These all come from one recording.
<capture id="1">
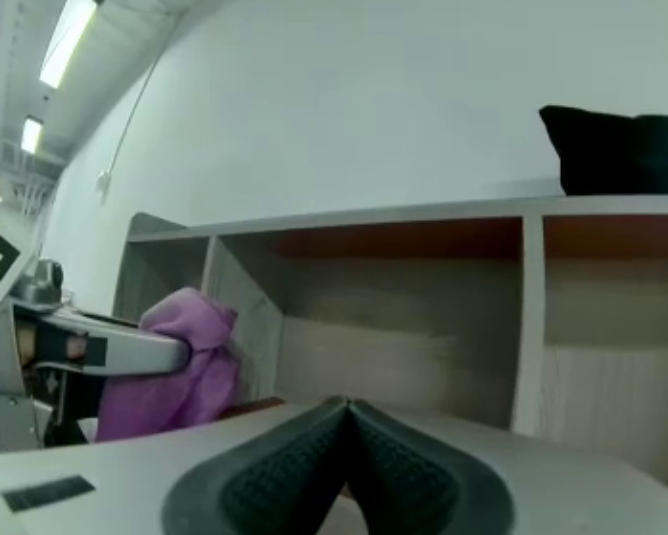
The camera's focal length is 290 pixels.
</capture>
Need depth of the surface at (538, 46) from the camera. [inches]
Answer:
11.0 inches
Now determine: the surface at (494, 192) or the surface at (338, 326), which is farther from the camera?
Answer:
the surface at (338, 326)
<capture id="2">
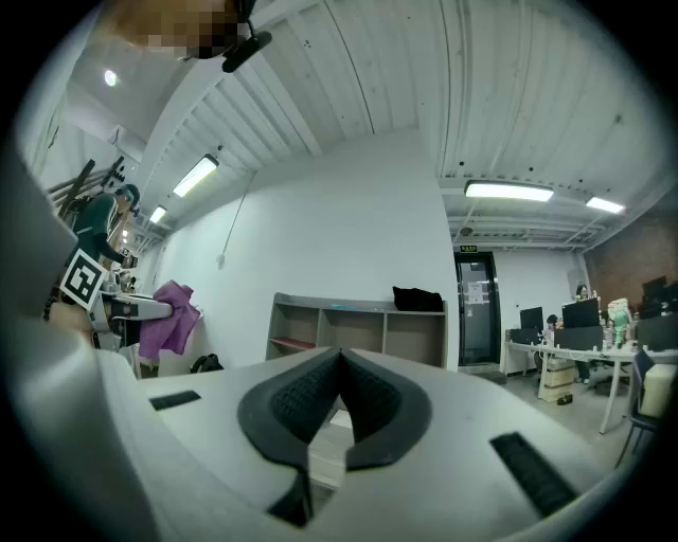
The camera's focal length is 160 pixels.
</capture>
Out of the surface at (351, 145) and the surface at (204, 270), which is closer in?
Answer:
the surface at (351, 145)
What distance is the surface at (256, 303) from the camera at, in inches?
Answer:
43.1 inches
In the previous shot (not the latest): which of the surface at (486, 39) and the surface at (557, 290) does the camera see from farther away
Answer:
the surface at (486, 39)
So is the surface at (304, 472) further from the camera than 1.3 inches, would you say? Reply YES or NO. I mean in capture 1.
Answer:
YES
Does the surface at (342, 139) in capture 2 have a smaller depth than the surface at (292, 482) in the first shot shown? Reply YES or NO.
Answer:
NO
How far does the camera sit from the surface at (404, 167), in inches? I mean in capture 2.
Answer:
40.3 inches
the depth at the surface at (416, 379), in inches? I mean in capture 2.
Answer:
2.5 inches
